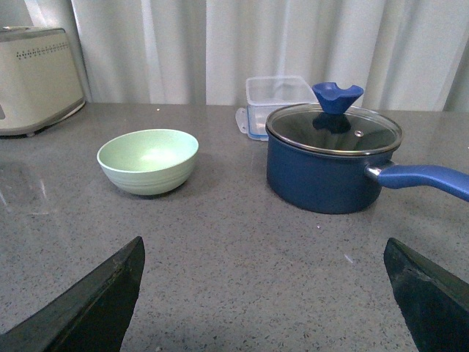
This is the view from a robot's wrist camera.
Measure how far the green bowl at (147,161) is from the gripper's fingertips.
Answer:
37.7cm
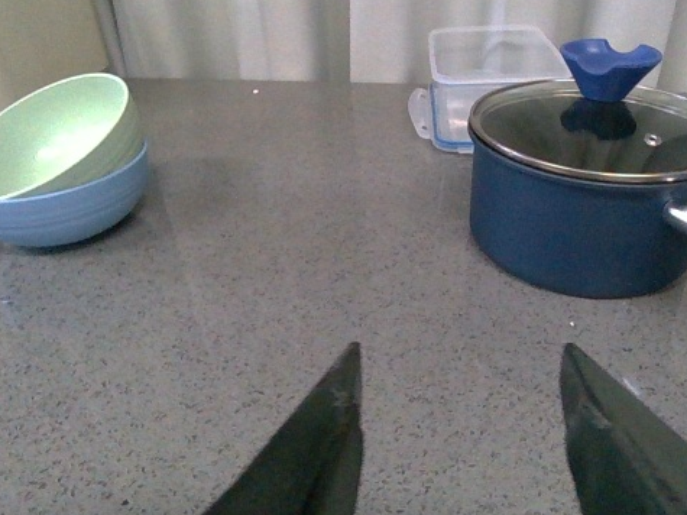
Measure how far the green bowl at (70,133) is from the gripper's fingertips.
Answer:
44.9cm
